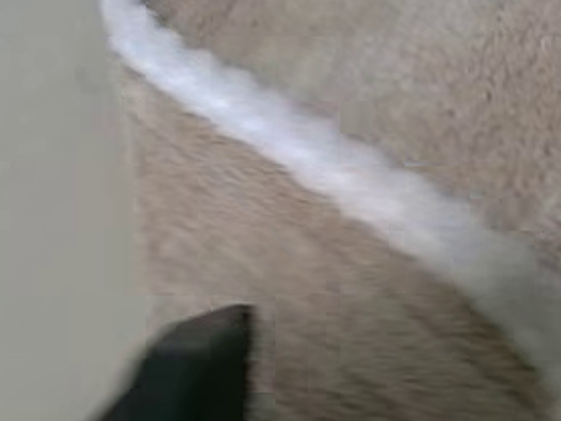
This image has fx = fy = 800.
The depth of the point at column 470, row 209 is 10.0 cm.
Of the two, the point at column 329, row 389 and the point at column 183, row 391, the farther is the point at column 329, row 389.
Between the point at column 323, row 19 and the point at column 531, row 148, the one that comes first in depth is the point at column 531, row 148.
The point at column 464, row 326 has a depth from the camera of 9.0 cm.
Judging by eye, the point at column 527, row 59 is 10.9 cm from the camera.
